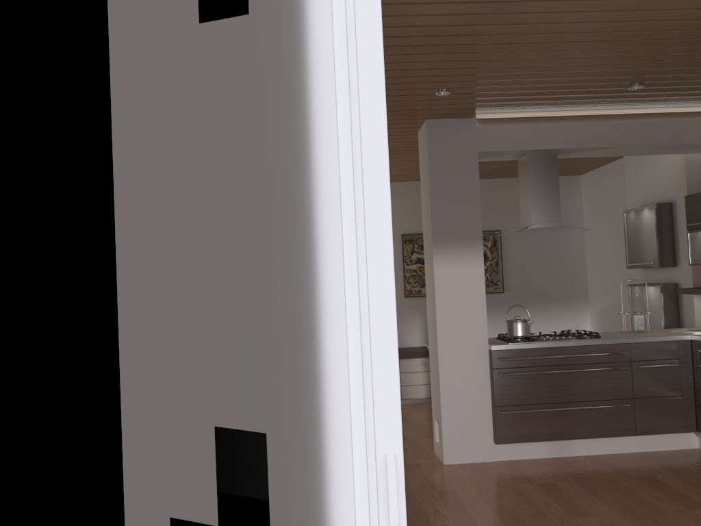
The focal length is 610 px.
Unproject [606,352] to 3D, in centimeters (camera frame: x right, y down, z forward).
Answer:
(199, 70, 472)

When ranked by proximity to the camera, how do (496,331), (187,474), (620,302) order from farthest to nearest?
(496,331) → (620,302) → (187,474)

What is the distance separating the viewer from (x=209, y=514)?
4.04ft

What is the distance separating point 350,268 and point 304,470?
0.43 m

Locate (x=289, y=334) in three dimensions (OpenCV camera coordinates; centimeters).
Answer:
(-13, 15, 125)

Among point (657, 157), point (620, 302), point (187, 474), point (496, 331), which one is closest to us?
point (187, 474)

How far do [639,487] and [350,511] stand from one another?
3486mm

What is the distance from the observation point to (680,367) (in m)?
4.75

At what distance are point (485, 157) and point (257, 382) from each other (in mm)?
4199

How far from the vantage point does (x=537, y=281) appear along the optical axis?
7785mm

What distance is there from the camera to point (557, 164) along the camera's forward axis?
16.1 feet

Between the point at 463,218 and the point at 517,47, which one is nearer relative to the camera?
the point at 517,47

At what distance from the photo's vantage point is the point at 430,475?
175 inches

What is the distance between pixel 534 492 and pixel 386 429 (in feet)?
10.4

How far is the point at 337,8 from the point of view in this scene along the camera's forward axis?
1.29 m

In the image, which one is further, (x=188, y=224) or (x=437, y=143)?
(x=437, y=143)

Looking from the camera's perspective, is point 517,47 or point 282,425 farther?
point 517,47

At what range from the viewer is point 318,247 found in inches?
49.8

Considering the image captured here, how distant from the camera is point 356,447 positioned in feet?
4.12

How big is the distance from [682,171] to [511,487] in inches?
129

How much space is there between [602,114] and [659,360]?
2001 millimetres

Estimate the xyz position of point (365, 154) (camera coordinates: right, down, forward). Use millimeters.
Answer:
(33, -233, 1306)

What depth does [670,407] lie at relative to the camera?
473cm
